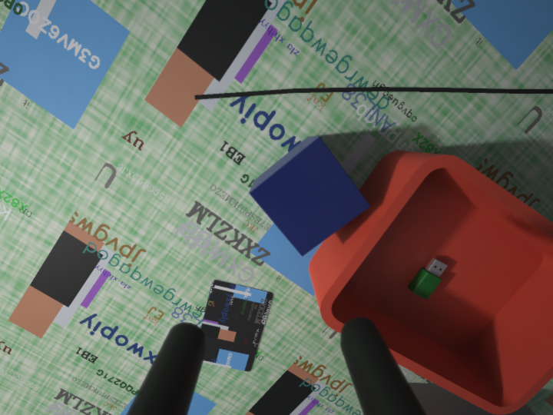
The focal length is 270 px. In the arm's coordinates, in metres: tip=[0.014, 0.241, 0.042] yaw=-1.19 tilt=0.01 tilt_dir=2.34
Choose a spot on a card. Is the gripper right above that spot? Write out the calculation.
Card: at (234, 323)
Going straight down, the gripper lands at: (272, 219)
Error right in the image: about -0.035 m
Error up in the image: about -0.096 m
Image right, in the arm's axes = (cos(yaw), sin(yaw)) = (cos(-1.19), sin(-1.19)) = (0.372, -0.928)
Image up, in the arm's axes = (-sin(yaw), cos(yaw)) = (0.928, 0.372)
Move = error right * image right + error up * image up = -0.035 * (0.372, -0.928) + (-0.096) * (0.928, 0.372) = (-0.102, -0.003) m
New position = tip + move = (0.014, 0.241) + (-0.102, -0.003) = (-0.088, 0.238) m
Length of the move = sqrt((-0.102)^2 + (-0.003)^2) = 0.102 m
Lined up (within 0.02 m)? 0.102 >= 0.02, so no
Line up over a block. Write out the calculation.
Block: at (308, 194)
Going straight down, the gripper lands at: (272, 219)
Error right in the image: about 0.022 m
Error up in the image: about 0.031 m
Image right, in the arm's axes = (cos(yaw), sin(yaw)) = (cos(-1.19), sin(-1.19)) = (0.372, -0.928)
Image up, in the arm's axes = (-sin(yaw), cos(yaw)) = (0.928, 0.372)
Move = error right * image right + error up * image up = 0.022 * (0.372, -0.928) + 0.031 * (0.928, 0.372) = (0.037, -0.009) m
New position = tip + move = (0.014, 0.241) + (0.037, -0.009) = (0.051, 0.232) m
Length of the move = sqrt(0.037^2 + (-0.009)^2) = 0.038 m
Already lined up (within 0.02 m)? 0.038 >= 0.02, so no
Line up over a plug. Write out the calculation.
Plug: at (427, 279)
Going straight down, the gripper lands at: (272, 219)
Error right in the image: about 0.125 m
Error up in the image: about -0.049 m
Image right, in the arm's axes = (cos(yaw), sin(yaw)) = (cos(-1.19), sin(-1.19)) = (0.372, -0.928)
Image up, in the arm's axes = (-sin(yaw), cos(yaw)) = (0.928, 0.372)
Move = error right * image right + error up * image up = 0.125 * (0.372, -0.928) + (-0.049) * (0.928, 0.372) = (0.001, -0.134) m
New position = tip + move = (0.014, 0.241) + (0.001, -0.134) = (0.015, 0.107) m
Length of the move = sqrt(0.001^2 + (-0.134)^2) = 0.134 m
Already lined up (within 0.02 m)? 0.134 >= 0.02, so no
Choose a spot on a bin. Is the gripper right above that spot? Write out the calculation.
Bin: at (478, 293)
Going straight down, the gripper lands at: (272, 219)
Error right in the image: about 0.178 m
Error up in the image: about -0.070 m
Image right, in the arm's axes = (cos(yaw), sin(yaw)) = (cos(-1.19), sin(-1.19)) = (0.372, -0.928)
Image up, in the arm's axes = (-sin(yaw), cos(yaw)) = (0.928, 0.372)
Move = error right * image right + error up * image up = 0.178 * (0.372, -0.928) + (-0.070) * (0.928, 0.372) = (0.001, -0.191) m
New position = tip + move = (0.014, 0.241) + (0.001, -0.191) = (0.015, 0.050) m
Length of the move = sqrt(0.001^2 + (-0.191)^2) = 0.191 m
Lined up (within 0.02 m)? 0.191 >= 0.02, so no
